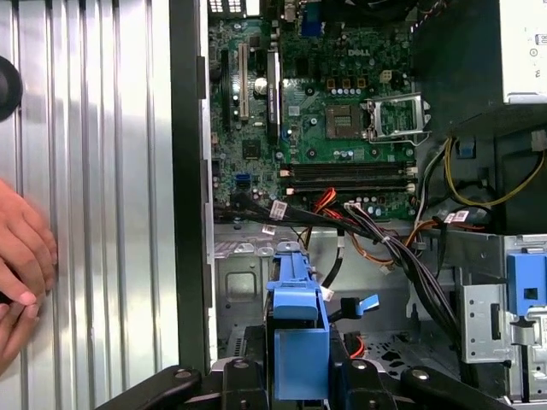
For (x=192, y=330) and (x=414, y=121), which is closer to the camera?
(x=192, y=330)

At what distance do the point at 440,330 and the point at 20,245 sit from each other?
0.463 metres

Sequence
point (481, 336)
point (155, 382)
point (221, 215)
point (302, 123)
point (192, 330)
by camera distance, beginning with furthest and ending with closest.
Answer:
1. point (302, 123)
2. point (221, 215)
3. point (481, 336)
4. point (192, 330)
5. point (155, 382)

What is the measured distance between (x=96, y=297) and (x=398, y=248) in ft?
1.155

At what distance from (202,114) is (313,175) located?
0.179 m

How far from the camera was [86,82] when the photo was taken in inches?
16.06

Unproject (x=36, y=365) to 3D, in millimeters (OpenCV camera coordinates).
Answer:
(-283, 188, 403)

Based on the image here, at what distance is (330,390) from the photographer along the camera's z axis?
0.409 ft

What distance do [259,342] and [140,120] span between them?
35.2 cm

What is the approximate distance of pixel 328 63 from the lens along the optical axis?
402 mm

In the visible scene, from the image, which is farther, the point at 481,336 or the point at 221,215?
the point at 221,215

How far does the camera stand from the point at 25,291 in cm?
34.7

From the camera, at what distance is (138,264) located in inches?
16.02

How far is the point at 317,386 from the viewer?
126 mm

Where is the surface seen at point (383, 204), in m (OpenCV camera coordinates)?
(0.132, -0.005, 0.401)

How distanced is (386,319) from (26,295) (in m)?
0.405

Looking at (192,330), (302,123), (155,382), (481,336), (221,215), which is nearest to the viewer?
(155,382)

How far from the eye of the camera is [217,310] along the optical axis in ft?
1.328

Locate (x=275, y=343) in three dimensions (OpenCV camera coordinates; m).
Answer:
(0.001, 0.051, 0.128)

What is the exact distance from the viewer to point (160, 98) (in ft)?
1.343

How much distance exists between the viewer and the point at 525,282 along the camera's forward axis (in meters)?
0.252

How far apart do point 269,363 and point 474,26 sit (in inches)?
13.20
